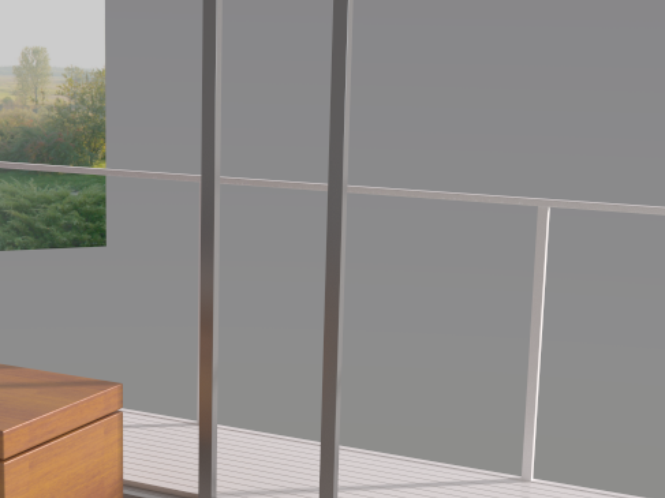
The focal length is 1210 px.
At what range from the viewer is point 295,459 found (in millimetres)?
4481

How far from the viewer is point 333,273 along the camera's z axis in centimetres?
372

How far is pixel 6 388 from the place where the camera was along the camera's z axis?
352cm

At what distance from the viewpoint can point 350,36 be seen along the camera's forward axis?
3.62 metres

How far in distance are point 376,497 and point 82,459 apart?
112 centimetres

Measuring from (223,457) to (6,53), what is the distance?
20.5m

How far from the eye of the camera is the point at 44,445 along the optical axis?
3.28m

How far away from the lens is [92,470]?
3500mm

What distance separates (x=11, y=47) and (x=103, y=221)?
3.96 metres

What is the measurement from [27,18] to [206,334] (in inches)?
831

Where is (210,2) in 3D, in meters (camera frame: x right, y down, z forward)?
(-0.37, -0.76, 3.73)

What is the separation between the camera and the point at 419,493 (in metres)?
4.17

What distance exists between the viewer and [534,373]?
4268 mm

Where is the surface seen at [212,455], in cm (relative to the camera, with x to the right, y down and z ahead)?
(-40, 68, 395)

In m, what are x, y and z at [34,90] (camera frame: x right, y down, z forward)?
(-5.92, -3.14, 23.92)

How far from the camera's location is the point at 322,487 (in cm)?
383
